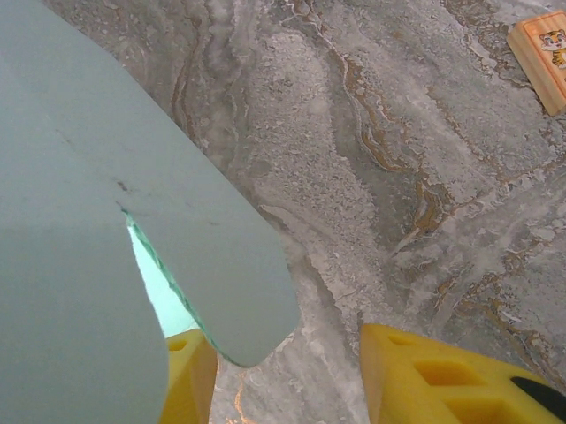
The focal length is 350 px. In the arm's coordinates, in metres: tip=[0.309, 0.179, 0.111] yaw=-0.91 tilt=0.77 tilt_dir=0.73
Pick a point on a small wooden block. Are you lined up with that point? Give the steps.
Small wooden block: at (537, 39)
Spot straight below the gripper: (300, 336)
Error right in the image ≈ 0.148 m
Error up in the image ≈ 0.164 m
Image right, in the arm's axes = (cos(yaw), sin(yaw)) = (cos(-0.91), sin(-0.91)) = (0.614, -0.790)
Image up, in the arm's axes = (-sin(yaw), cos(yaw)) = (0.790, 0.614)
Move = error right * image right + error up * image up = 0.148 * (0.614, -0.790) + 0.164 * (0.790, 0.614) = (0.220, -0.016) m
Target = tip + move = (0.309, 0.179) + (0.220, -0.016) = (0.529, 0.163) m
Distance to move = sqrt(0.220^2 + (-0.016)^2) = 0.221 m
Lined up (within 0.02 m)? 0.221 >= 0.02, so no
